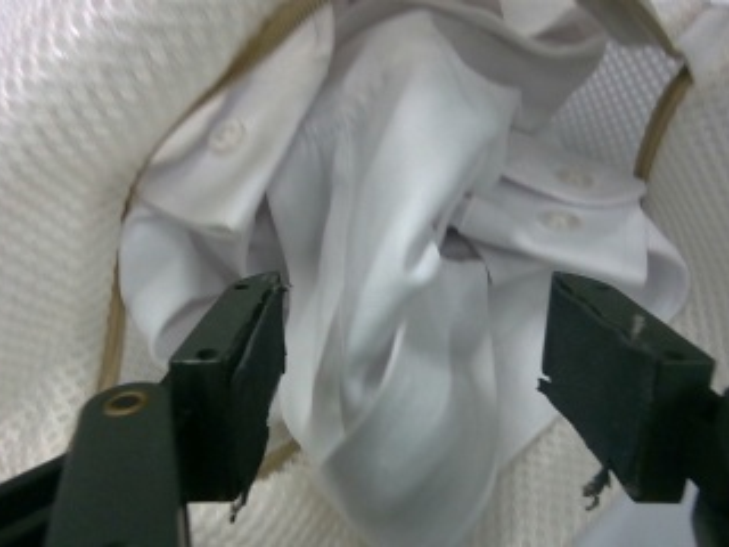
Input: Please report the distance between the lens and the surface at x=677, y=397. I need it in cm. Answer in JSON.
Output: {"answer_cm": 6.7}
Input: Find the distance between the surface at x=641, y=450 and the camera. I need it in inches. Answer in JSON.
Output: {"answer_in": 2.7}
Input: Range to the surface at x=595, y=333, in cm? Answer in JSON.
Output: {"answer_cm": 7.8}
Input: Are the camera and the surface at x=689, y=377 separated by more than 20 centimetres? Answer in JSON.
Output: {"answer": false}
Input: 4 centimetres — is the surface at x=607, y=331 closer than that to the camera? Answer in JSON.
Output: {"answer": false}
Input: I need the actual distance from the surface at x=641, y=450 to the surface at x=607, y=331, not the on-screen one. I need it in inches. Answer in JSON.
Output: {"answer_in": 0.7}
